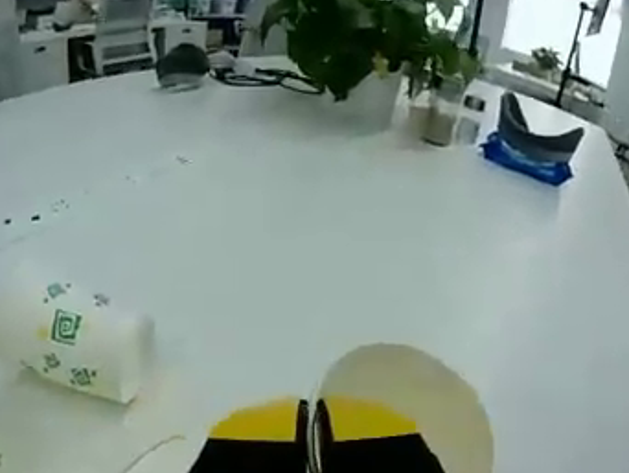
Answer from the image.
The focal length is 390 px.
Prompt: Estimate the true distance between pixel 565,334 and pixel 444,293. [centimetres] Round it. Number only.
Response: 12

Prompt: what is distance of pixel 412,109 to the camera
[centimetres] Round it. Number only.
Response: 70

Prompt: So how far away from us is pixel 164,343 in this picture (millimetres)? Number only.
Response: 238

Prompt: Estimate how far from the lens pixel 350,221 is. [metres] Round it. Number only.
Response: 0.40

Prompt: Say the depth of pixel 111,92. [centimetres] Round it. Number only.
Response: 70

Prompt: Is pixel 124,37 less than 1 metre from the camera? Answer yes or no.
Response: no

